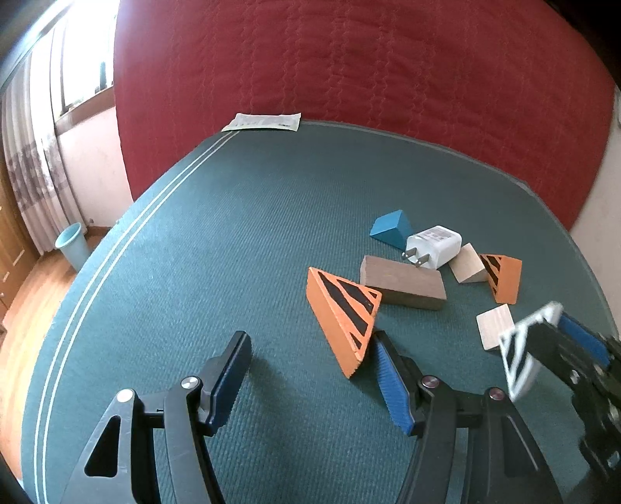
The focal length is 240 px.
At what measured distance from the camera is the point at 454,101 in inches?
14.95

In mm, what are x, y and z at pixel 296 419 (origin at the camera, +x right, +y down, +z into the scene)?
(-8, 82, 108)

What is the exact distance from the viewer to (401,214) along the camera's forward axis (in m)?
0.20

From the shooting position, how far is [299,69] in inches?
14.91

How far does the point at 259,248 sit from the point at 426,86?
1.664 ft

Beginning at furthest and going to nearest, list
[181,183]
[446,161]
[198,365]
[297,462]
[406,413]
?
[446,161], [181,183], [198,365], [297,462], [406,413]

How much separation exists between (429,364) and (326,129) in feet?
1.48

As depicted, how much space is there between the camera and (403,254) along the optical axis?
0.621 feet

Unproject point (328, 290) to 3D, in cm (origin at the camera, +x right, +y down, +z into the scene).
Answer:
(0.9, 1.4, 12.6)

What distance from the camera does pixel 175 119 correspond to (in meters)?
0.45

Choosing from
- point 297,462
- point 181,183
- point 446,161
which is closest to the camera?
point 297,462

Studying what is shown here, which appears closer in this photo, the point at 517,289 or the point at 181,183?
the point at 517,289

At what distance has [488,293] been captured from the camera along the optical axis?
0.566 feet

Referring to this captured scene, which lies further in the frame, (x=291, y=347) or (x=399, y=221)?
(x=399, y=221)

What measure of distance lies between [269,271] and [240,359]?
0.09m

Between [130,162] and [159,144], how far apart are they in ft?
0.47

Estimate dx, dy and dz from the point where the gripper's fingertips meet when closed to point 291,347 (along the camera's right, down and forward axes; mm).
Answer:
(-12, 15, 7)

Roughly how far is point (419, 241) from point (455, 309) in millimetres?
62

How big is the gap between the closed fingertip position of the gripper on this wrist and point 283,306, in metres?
0.03

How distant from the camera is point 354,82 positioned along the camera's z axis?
391mm

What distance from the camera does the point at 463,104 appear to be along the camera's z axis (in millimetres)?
377

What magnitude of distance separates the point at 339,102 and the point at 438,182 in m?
0.28

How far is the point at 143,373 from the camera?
0.370 feet

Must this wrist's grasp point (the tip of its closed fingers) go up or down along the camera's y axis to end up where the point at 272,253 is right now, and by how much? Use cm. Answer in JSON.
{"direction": "up", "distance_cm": 4.4}

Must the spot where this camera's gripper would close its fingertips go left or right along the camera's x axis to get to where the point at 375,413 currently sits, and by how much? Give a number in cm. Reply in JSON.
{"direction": "right", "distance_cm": 3.6}

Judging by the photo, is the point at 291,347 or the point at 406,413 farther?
the point at 291,347

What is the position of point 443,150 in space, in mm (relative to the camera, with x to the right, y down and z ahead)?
(298, -257, 437)
